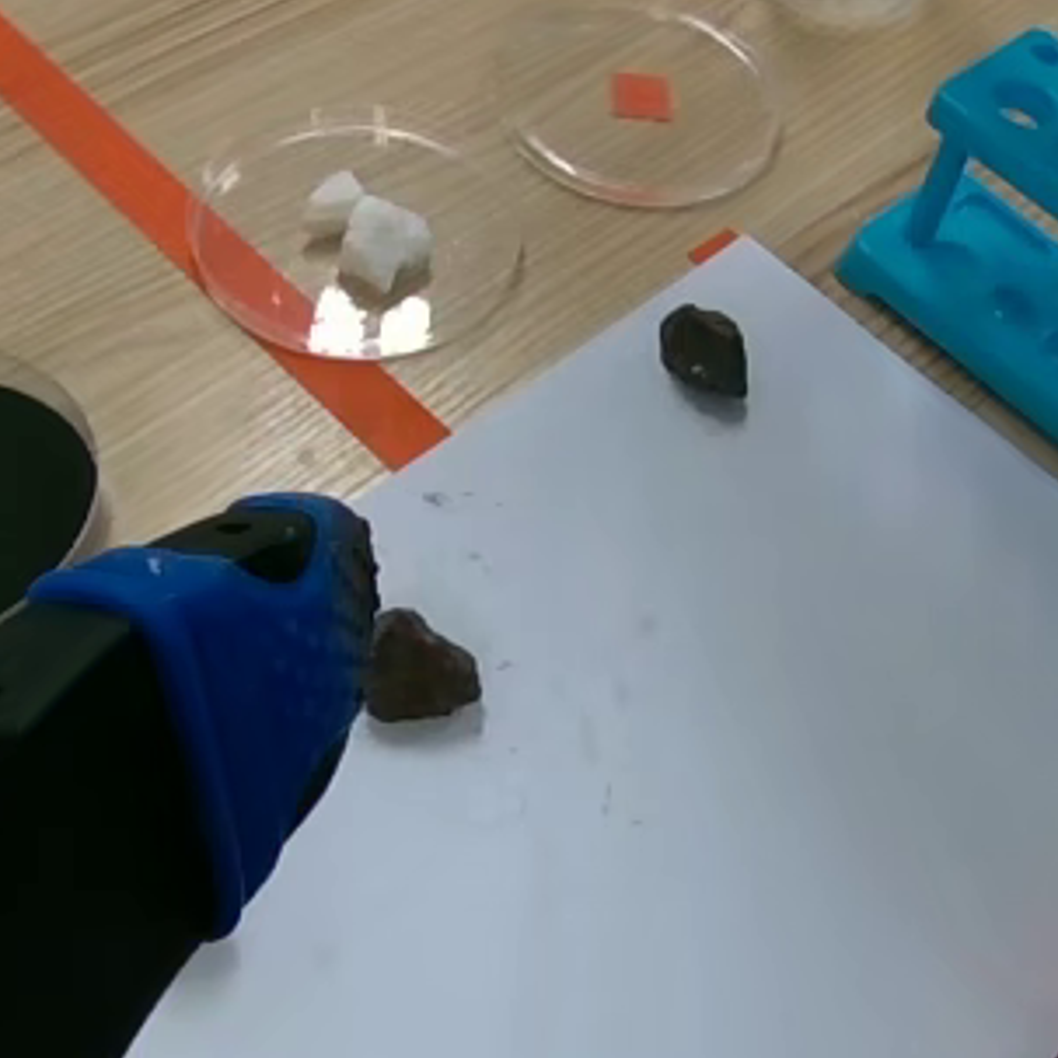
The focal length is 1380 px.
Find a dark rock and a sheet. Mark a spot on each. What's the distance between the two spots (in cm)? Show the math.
Dark rock: at (417, 672), depth ≈ 30.7 cm
Sheet: at (724, 867), depth ≈ 31.2 cm
Difference across the image ≈ 8.2 cm
Depth difference = 31.2 − 30.7 = 0.5 cm
Straight-line distance = √(difference across the image² + depth difference²) = √(8.2² + 0.5²) = 8.2 cm
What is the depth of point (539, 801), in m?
0.313
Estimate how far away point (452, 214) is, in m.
0.406
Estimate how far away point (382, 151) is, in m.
0.414
